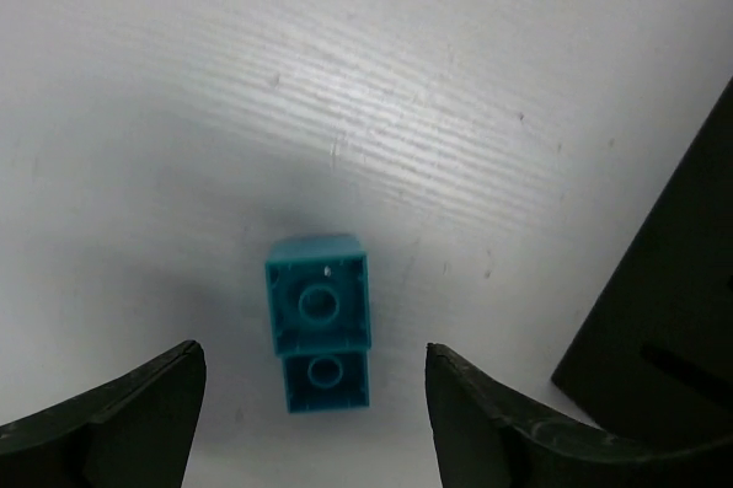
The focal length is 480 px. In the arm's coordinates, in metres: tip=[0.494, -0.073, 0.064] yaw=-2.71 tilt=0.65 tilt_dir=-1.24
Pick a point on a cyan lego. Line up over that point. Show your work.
Cyan lego: pixel (319, 321)
Where the gripper would land: (312, 345)
Gap right in the picture ≈ 0.003 m
Gap up in the picture ≈ 0.009 m
Picture right, in the arm's axes = (cos(yaw), sin(yaw)) = (cos(-2.71), sin(-2.71)) = (-0.908, -0.418)
Picture up, in the arm's axes = (-sin(yaw), cos(yaw)) = (0.418, -0.908)
Move = gap right · picture right + gap up · picture up = 0.003 · (-0.908, -0.418) + 0.009 · (0.418, -0.908) = (0.001, -0.009) m
New position = tip + move = (0.494, -0.073) + (0.001, -0.009) = (0.495, -0.082) m
Length of the move = √(0.001² + (-0.009)²) = 0.009 m
Lined up already (within 0.02 m)? 0.009 < 0.02, so yes
